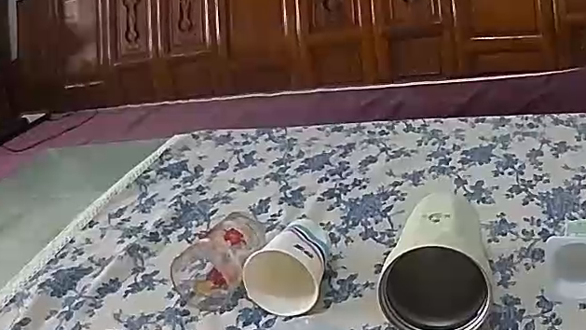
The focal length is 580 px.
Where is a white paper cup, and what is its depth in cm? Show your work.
Position in the image: (281, 277)
Edges: (267, 242), (318, 299)
Apparent size = sqrt((318 - 267)^2 + (299 - 242)^2) = 76 px
Actual size ≈ 6.8 cm
Depth = focal length * actual size / apparent size = 580 * 6.8 / 76 = 51.9 cm
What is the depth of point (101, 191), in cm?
84.6
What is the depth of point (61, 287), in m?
0.599
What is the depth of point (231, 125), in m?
1.395
